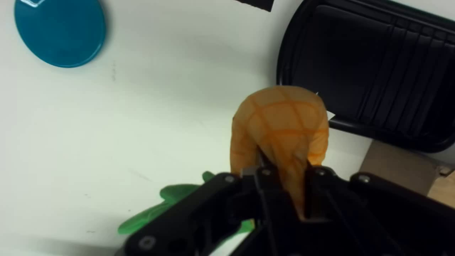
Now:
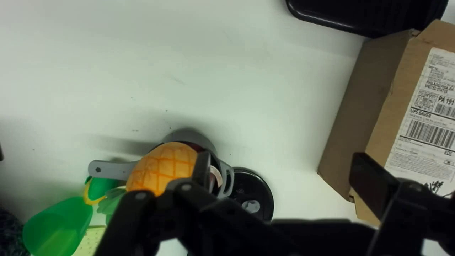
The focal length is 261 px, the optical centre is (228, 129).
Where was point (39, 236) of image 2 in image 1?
out of view
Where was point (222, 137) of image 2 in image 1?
hidden
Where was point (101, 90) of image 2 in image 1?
[48, 186]
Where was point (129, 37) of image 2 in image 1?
[83, 127]
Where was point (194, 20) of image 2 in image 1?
[163, 109]
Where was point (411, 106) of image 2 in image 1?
out of view
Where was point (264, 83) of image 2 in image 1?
hidden
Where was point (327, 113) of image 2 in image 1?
hidden
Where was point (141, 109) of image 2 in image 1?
[96, 208]
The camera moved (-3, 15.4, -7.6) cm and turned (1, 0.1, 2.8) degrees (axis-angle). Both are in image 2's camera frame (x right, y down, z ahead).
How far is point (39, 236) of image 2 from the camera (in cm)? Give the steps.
In image 1: out of view, so can't triangulate
Depth by eye ≈ 39.5 cm
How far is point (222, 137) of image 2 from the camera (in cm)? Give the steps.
In image 1: hidden, so can't triangulate
Depth by eye ≈ 44.5 cm
